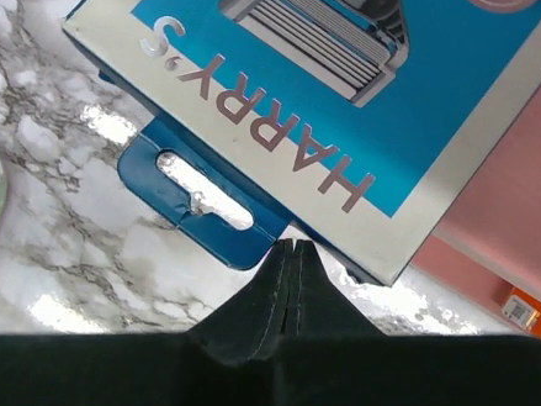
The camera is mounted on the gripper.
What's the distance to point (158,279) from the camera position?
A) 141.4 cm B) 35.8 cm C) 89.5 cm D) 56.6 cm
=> B
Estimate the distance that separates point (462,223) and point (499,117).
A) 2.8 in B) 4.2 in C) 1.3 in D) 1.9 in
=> D
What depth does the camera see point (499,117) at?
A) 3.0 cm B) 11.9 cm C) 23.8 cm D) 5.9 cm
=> B
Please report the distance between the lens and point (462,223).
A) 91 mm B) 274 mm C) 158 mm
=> C
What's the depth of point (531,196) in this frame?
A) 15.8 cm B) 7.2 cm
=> A
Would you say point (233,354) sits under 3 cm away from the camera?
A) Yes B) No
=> B
